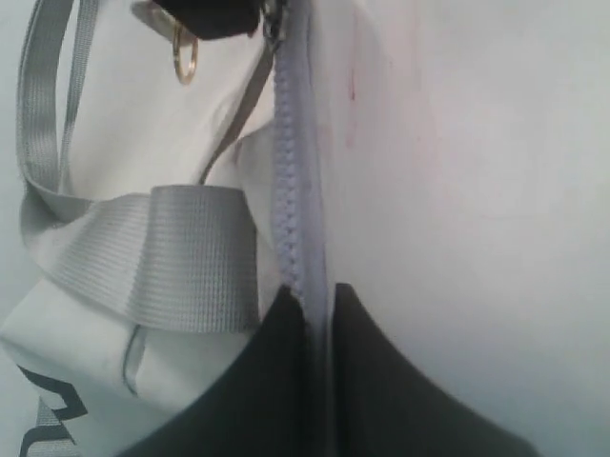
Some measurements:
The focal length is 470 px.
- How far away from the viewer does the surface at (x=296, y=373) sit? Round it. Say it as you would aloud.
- nine centimetres
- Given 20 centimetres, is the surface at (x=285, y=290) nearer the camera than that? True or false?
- true
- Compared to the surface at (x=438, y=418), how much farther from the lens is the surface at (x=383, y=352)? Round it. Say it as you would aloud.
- two centimetres
